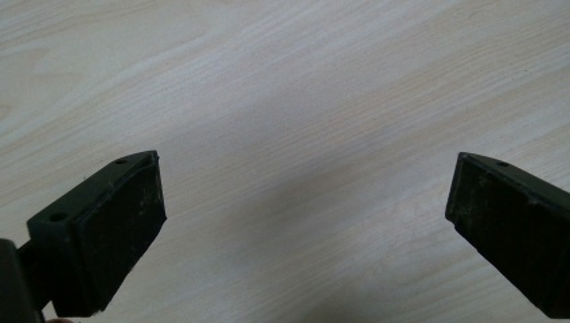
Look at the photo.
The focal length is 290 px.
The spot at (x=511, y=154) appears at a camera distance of 15 cm.
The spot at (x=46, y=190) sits 15 cm from the camera.
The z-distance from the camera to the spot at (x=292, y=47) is 16 cm.
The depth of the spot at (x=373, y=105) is 16 cm.
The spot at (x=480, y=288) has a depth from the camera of 15 cm.
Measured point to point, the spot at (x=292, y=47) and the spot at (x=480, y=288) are 16 cm apart.
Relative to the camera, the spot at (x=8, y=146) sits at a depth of 16 cm.
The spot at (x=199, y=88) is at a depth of 16 cm.
